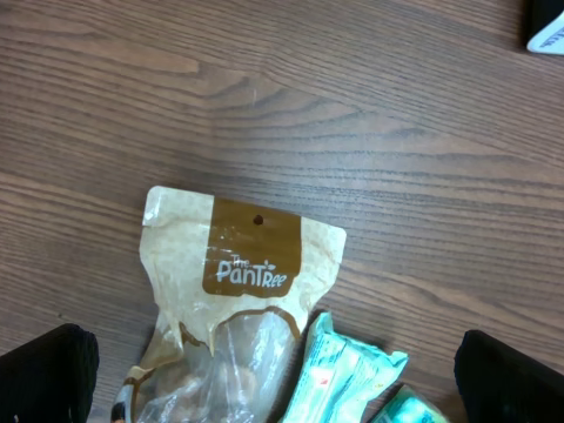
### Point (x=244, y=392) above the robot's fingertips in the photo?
no

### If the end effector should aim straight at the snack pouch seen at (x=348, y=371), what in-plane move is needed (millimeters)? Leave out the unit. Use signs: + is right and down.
56, 155

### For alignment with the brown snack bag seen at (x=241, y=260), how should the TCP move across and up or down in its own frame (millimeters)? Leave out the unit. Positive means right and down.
-20, 67

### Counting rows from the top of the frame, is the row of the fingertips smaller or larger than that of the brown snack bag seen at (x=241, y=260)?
larger

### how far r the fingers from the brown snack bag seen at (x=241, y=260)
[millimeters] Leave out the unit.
158

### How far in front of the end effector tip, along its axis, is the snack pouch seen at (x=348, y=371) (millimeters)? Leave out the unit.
128

